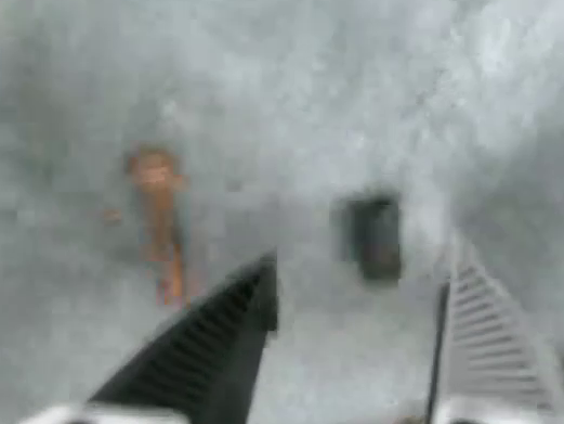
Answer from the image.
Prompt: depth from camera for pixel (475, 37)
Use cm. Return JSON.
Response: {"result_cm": 15.9}

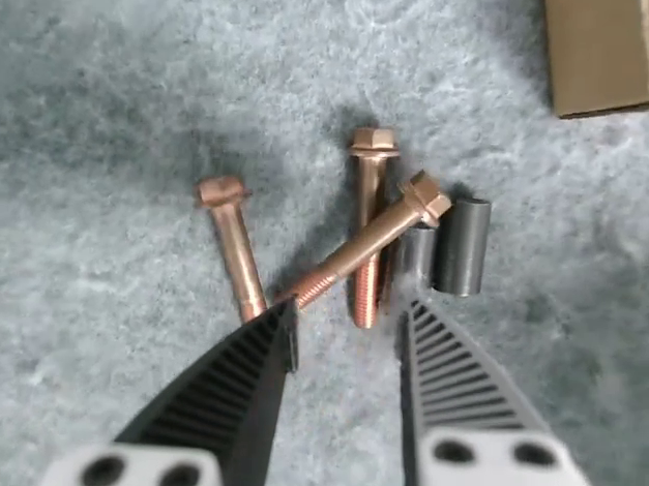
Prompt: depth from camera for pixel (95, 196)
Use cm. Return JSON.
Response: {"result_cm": 17.0}

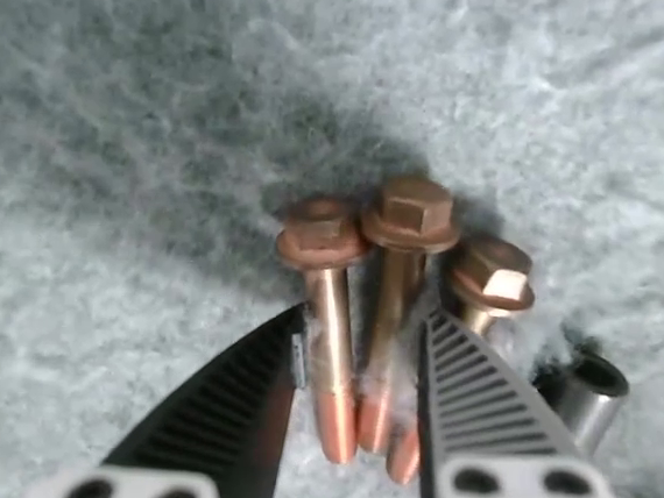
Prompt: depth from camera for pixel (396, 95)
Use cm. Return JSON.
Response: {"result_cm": 9.7}

